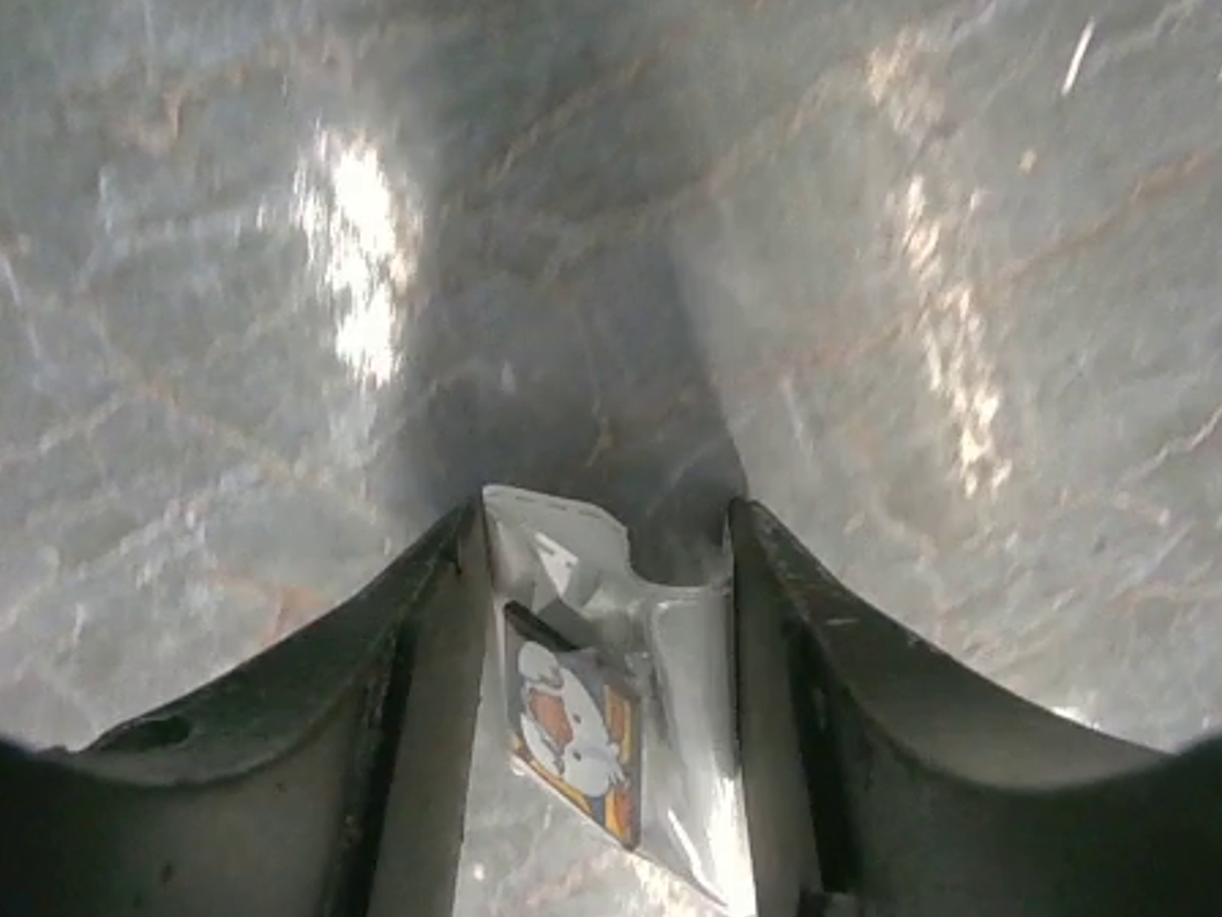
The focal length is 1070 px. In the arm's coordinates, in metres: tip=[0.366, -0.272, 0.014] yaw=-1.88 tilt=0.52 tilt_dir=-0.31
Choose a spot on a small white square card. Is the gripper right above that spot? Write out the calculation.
Small white square card: pixel (617, 721)
Spot straight below the gripper: (602, 532)
Gap right in the picture: about 0.002 m
Gap up in the picture: about -0.016 m
Picture right, in the arm's axes = (cos(yaw), sin(yaw)) = (cos(-1.88), sin(-1.88)) = (-0.304, -0.953)
Picture up, in the arm's axes = (-sin(yaw), cos(yaw)) = (0.953, -0.304)
Move = gap right * picture right + gap up * picture up = 0.002 * (-0.304, -0.953) + (-0.016) * (0.953, -0.304) = (-0.016, 0.003) m
Goal = tip + move = (0.366, -0.272) + (-0.016, 0.003) = (0.350, -0.269) m
Length of the move = sqrt((-0.016)^2 + 0.003^2) = 0.016 m
Lined up (within 0.02 m)? 0.016 < 0.02, so yes
